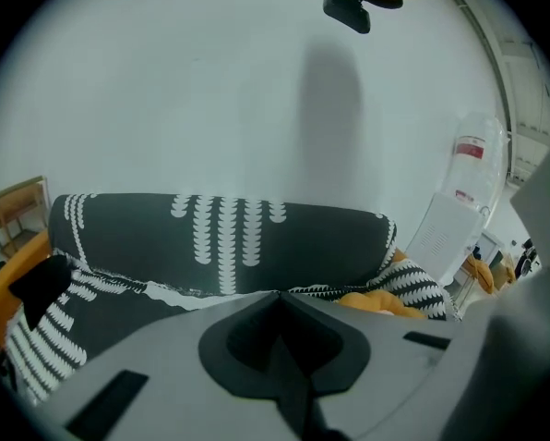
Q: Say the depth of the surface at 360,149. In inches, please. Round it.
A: About 15 in.
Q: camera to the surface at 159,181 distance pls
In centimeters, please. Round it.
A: About 34 cm.
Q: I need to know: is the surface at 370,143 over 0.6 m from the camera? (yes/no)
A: No.
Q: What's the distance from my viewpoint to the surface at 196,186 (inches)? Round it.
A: About 14 in.
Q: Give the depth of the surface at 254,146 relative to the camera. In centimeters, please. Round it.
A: About 34 cm.
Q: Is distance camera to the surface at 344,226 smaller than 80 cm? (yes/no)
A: Yes.
